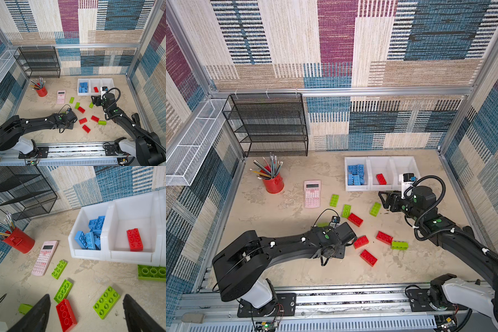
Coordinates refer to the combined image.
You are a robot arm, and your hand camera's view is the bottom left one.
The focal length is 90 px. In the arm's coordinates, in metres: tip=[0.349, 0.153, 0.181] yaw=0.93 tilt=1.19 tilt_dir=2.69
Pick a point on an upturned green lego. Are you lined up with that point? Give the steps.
Upturned green lego: at (155, 272)
Where the gripper would land if lowered straight down: (115, 315)
Offset right in the picture ≈ 0.108 m
Offset up in the picture ≈ 0.072 m
Picture right, in the arm's axes = (cos(yaw), sin(yaw)) = (cos(0.93), sin(0.93)) = (0.598, 0.802)
Picture up, in the arm's axes = (-sin(yaw), cos(yaw)) = (-0.802, 0.598)
Move = offset right · picture right + offset up · picture up = 0.108 · (0.598, 0.802) + 0.072 · (-0.802, 0.598) = (0.007, 0.130) m
Target = tip + move = (0.349, 0.153) + (0.007, 0.130) = (0.356, 0.283) m
Distance to move = √(0.007² + 0.130²) = 0.130 m
Lined up (within 0.02 m)? 0.130 ≥ 0.02, so no
